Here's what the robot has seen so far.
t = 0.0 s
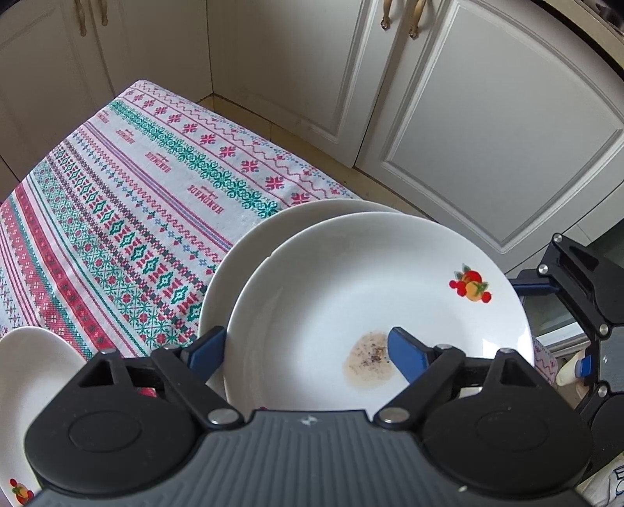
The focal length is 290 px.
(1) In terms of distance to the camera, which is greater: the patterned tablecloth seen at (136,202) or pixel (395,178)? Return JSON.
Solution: {"value": "pixel (395,178)"}
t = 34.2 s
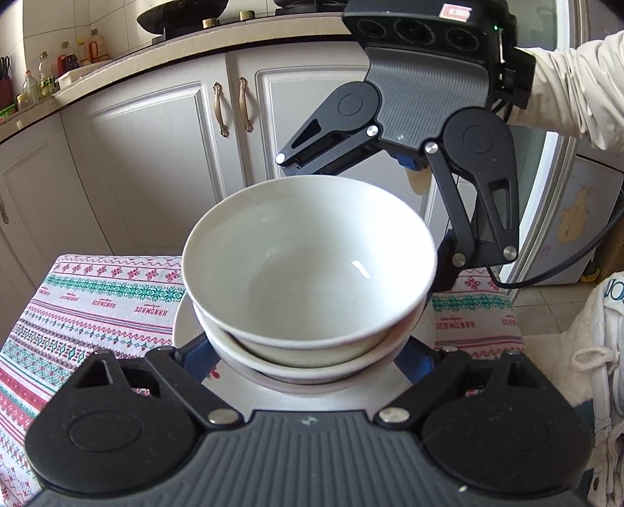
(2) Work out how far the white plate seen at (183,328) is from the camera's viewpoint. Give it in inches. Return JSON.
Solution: {"value_in": 7.6}
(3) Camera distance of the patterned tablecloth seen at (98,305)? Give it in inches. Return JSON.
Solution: {"value_in": 10.4}
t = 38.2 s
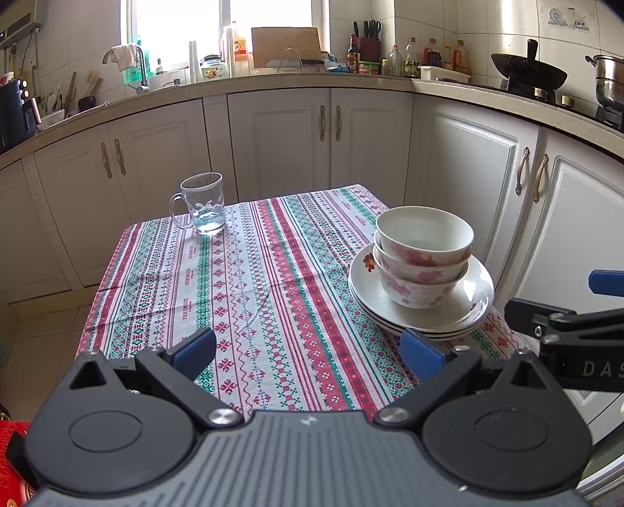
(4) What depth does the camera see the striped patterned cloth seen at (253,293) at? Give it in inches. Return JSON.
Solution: {"value_in": 15.4}
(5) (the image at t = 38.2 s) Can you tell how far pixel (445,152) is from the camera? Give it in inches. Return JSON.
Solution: {"value_in": 38.3}
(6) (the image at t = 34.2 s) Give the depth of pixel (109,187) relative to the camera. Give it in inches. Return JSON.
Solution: {"value_in": 31.6}
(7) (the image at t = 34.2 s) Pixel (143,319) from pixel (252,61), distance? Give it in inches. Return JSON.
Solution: {"value_in": 23.9}
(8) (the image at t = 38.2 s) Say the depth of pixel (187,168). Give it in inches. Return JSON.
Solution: {"value_in": 38.8}
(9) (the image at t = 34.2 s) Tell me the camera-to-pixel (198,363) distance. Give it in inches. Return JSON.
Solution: {"value_in": 4.5}
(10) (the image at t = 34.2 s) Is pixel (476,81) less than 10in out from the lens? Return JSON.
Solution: {"value": true}
